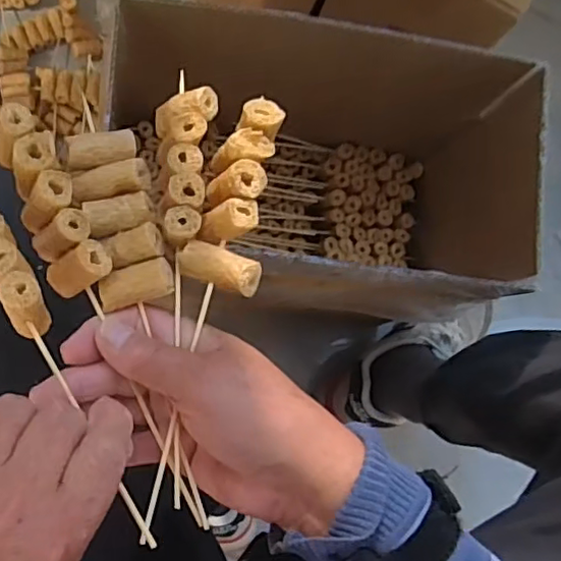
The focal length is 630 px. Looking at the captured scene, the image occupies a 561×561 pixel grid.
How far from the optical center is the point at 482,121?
0.678m

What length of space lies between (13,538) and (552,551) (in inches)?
14.10

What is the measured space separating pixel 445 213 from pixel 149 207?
1.541 feet

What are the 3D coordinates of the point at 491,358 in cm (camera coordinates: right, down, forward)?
(18.8, 7.7, 62.6)

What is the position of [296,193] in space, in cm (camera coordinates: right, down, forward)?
(1.1, -9.8, 75.9)

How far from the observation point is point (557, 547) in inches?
16.90

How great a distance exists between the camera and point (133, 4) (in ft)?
1.749

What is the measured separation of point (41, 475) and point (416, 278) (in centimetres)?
38.7

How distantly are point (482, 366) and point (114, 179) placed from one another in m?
0.424

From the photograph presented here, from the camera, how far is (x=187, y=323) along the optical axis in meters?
0.309

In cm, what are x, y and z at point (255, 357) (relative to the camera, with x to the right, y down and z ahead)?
(-1.4, 3.7, 29.3)

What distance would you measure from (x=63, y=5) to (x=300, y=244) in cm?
44.3

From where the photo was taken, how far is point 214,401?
273 millimetres

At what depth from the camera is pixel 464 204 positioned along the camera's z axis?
2.258 feet

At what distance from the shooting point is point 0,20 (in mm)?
815

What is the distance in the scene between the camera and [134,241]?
1.008 ft

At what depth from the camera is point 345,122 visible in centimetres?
75.8
